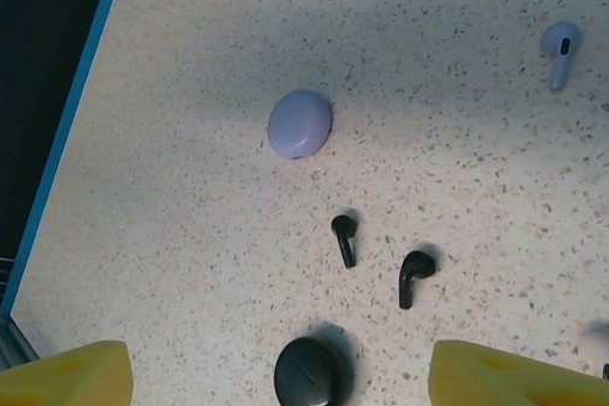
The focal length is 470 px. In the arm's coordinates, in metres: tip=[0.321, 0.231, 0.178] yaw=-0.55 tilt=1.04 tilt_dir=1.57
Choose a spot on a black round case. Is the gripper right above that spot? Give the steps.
Black round case: pixel (310, 379)
Going straight down, the gripper lands at: (525, 365)
Offset right in the picture ~ -0.108 m
Offset up in the picture ~ -0.006 m
Picture right, in the arm's axes = (cos(yaw), sin(yaw)) = (cos(-0.55), sin(-0.55)) = (0.853, -0.523)
Picture up, in the arm's axes = (-sin(yaw), cos(yaw)) = (0.523, 0.853)
Move = offset right * picture right + offset up * picture up = -0.108 * (0.853, -0.523) + (-0.006) * (0.523, 0.853) = (-0.095, 0.051) m
Target = tip + move = (0.321, 0.231) + (-0.095, 0.051) = (0.226, 0.282) m
Distance to move = sqrt((-0.095)**2 + 0.051**2) = 0.108 m
Lined up (within 0.02 m)? 0.108 >= 0.02, so no
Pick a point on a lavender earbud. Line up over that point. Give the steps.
Lavender earbud: pixel (559, 49)
Going straight down, the gripper lands at: (525, 365)
Offset right in the picture ~ 0.046 m
Offset up in the picture ~ 0.140 m
Picture right, in the arm's axes = (cos(yaw), sin(yaw)) = (cos(-0.55), sin(-0.55)) = (0.853, -0.523)
Picture up, in the arm's axes = (-sin(yaw), cos(yaw)) = (0.523, 0.853)
Move = offset right * picture right + offset up * picture up = 0.046 * (0.853, -0.523) + 0.140 * (0.523, 0.853) = (0.112, 0.095) m
Target = tip + move = (0.321, 0.231) + (0.112, 0.095) = (0.433, 0.326) m
Distance to move = sqrt(0.112**2 + 0.095**2) = 0.147 m
Lined up already (within 0.02 m)? 0.147 >= 0.02, so no
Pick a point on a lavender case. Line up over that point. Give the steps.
Lavender case: pixel (299, 123)
Going straight down, the gripper lands at: (525, 365)
Offset right in the picture ~ -0.107 m
Offset up in the picture ~ 0.154 m
Picture right, in the arm's axes = (cos(yaw), sin(yaw)) = (cos(-0.55), sin(-0.55)) = (0.853, -0.523)
Picture up, in the arm's axes = (-sin(yaw), cos(yaw)) = (0.523, 0.853)
Move = offset right * picture right + offset up * picture up = -0.107 * (0.853, -0.523) + 0.154 * (0.523, 0.853) = (-0.011, 0.187) m
Target = tip + move = (0.321, 0.231) + (-0.011, 0.187) = (0.310, 0.418) m
Distance to move = sqrt((-0.011)**2 + 0.187**2) = 0.187 m
Lined up already (within 0.02 m)? 0.187 >= 0.02, so no
